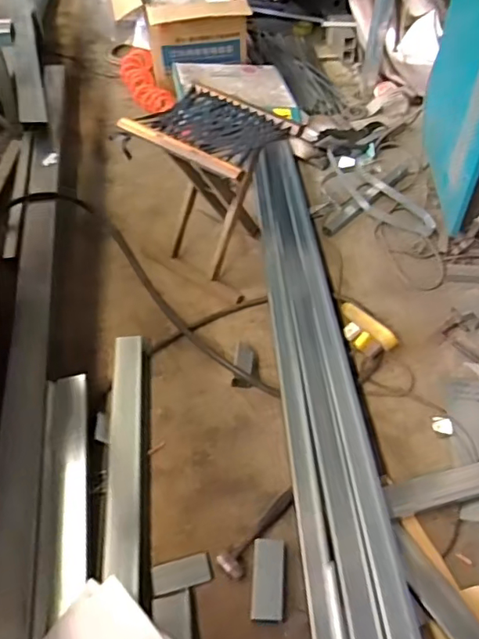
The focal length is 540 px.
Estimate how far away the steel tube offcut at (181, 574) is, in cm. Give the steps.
Edge pixels: (151, 583), (211, 566)
Actual size ≈ 10.9 cm
Size in the image = √((211 - 151)² + (583 - 566)²) = 62 px
Distance = focal length · actual size / size in the image = 540 · 10.9 / 62 = 94.9 cm
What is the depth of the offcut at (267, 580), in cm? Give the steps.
Edge pixels: (269, 538), (266, 622)
Actual size ≈ 14.6 cm
Size in the image = √((269 - 266)² + (622 - 538)²) = 84 px
Distance = focal length · actual size / size in the image = 540 · 14.6 / 84 = 93.9 cm
